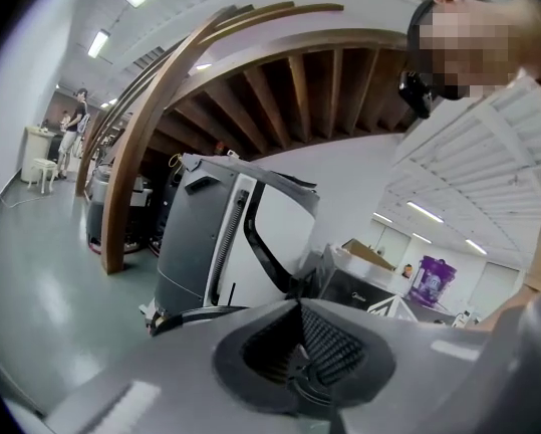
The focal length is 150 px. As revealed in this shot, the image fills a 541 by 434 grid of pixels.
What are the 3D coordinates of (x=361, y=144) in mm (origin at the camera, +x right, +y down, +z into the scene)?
(1100, -930, 1562)

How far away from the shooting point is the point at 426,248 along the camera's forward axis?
4255 mm

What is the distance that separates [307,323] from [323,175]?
6.007ft

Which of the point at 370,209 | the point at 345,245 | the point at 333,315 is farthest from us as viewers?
the point at 370,209

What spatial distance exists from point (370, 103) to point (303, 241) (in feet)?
5.01

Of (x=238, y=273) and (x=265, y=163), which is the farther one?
(x=265, y=163)

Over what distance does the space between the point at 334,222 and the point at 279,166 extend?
3.226 ft

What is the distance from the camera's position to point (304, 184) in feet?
2.56

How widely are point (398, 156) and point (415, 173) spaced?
84.9cm

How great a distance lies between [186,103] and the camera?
929 millimetres

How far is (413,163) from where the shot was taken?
181.5 centimetres

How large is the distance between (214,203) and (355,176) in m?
1.68

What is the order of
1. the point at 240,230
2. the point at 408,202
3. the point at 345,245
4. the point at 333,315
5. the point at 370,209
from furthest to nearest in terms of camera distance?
the point at 408,202 → the point at 370,209 → the point at 345,245 → the point at 240,230 → the point at 333,315

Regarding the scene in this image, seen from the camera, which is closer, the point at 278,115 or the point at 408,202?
the point at 278,115

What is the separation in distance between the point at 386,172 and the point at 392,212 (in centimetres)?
396.6

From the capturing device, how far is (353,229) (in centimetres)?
167.0

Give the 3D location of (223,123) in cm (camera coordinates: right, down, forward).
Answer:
(-46.8, -89.3, 131.7)

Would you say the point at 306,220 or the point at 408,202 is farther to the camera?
the point at 408,202

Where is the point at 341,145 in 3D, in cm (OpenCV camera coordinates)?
(85.0, -90.3, 163.0)

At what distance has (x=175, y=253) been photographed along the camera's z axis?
0.62 metres

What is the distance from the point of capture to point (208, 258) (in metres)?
0.59

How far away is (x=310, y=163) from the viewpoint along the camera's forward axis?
1.75 metres

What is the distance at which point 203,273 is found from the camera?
1.961 ft
